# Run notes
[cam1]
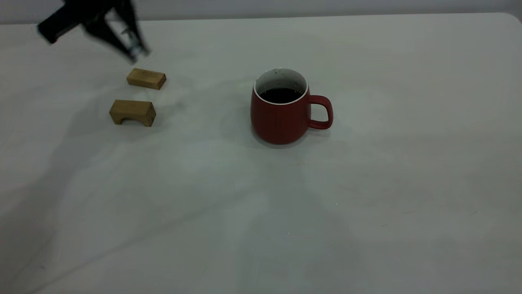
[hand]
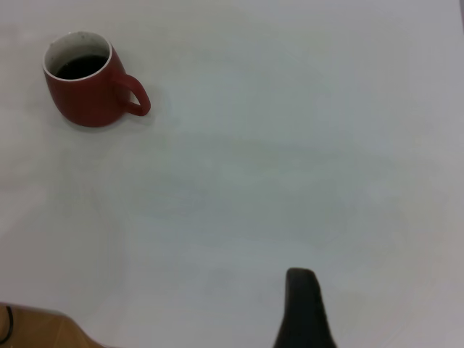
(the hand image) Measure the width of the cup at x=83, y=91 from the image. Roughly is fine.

96mm

